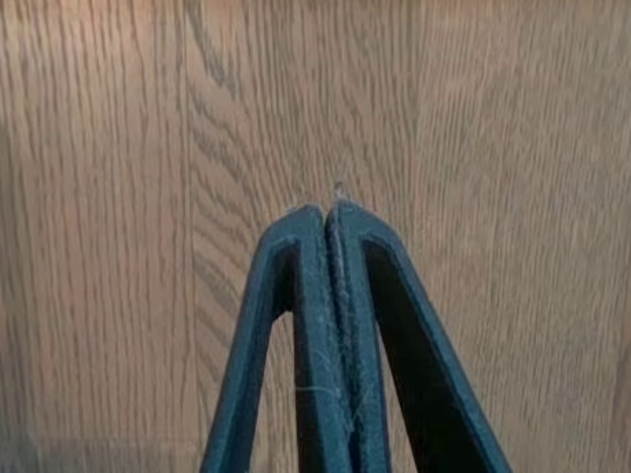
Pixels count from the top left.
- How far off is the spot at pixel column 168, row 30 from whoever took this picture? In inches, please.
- 19.0 inches.
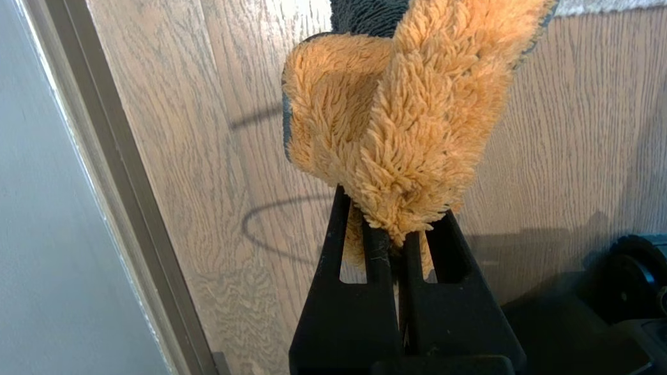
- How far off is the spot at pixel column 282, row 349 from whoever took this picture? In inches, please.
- 24.5 inches.
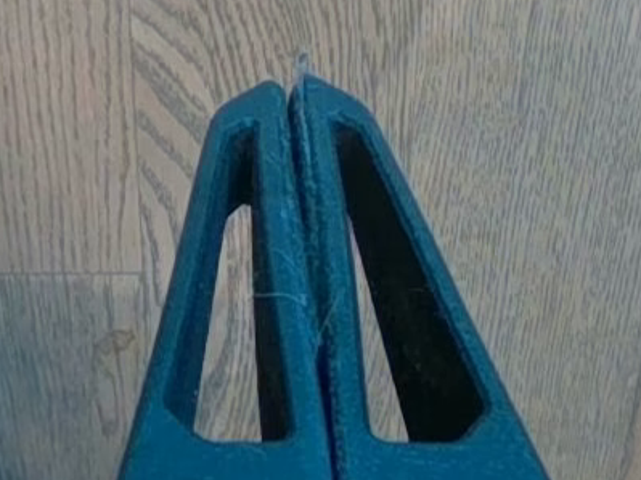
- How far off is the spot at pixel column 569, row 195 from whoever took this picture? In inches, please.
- 19.3 inches.
